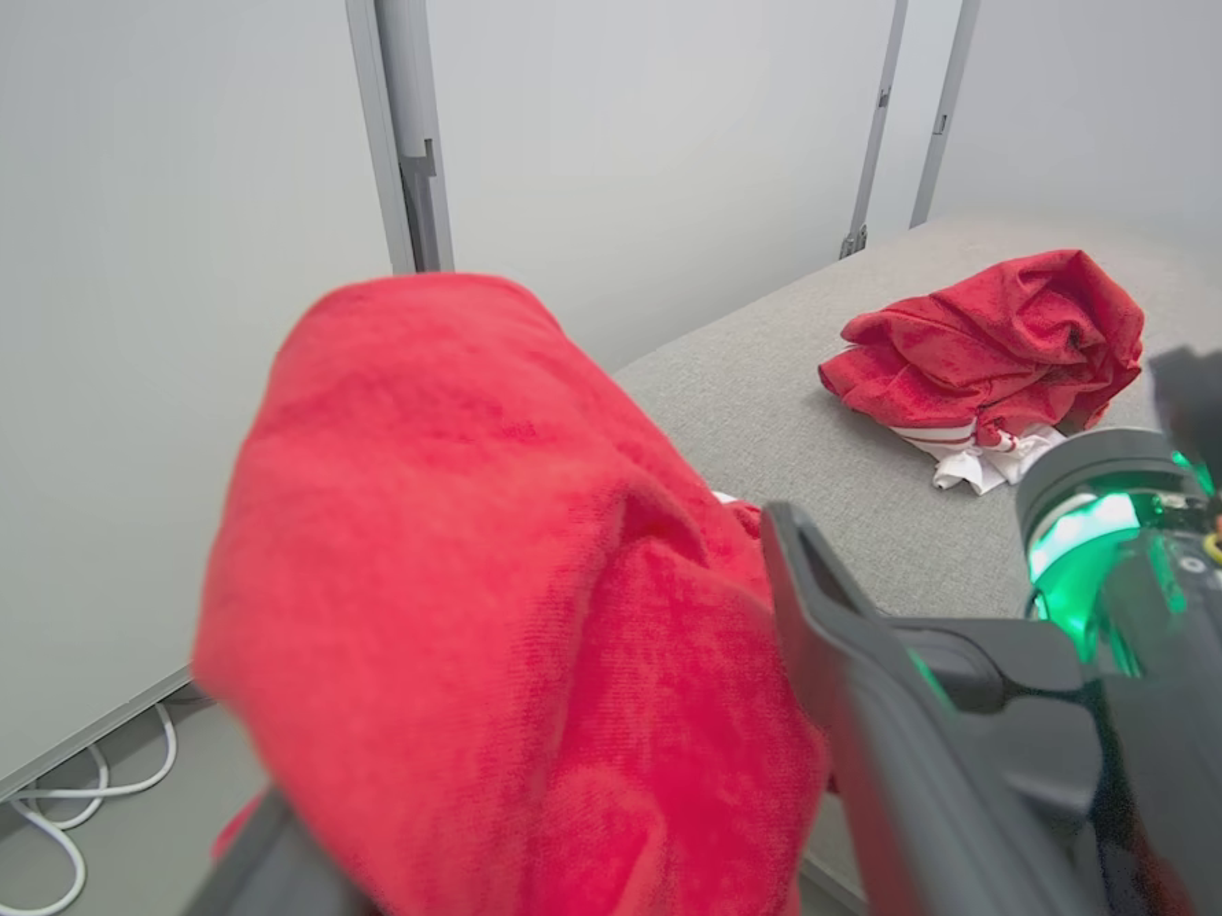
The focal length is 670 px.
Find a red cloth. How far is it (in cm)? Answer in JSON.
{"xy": [1007, 352], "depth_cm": 39.8}
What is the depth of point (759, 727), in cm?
9.2
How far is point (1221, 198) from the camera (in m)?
1.011
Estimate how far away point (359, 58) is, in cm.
56.1
